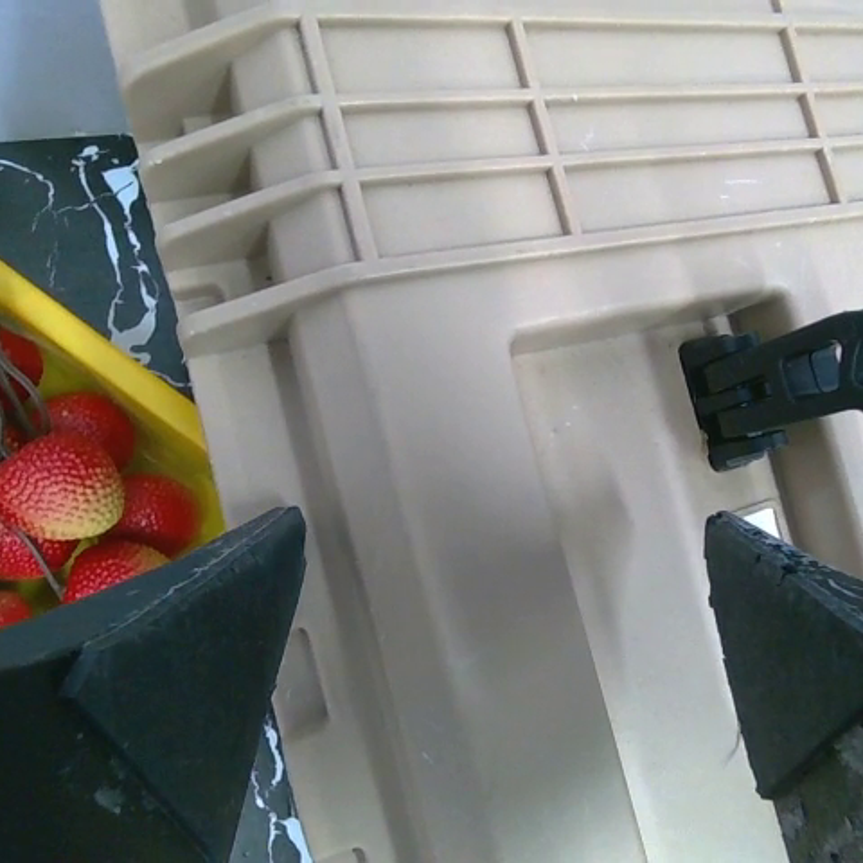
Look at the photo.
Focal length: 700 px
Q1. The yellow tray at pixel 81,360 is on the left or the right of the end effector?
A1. left

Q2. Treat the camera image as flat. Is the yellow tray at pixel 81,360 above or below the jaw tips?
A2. above

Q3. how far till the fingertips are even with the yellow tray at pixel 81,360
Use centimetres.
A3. 10.6

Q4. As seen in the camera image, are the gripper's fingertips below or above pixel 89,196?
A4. below

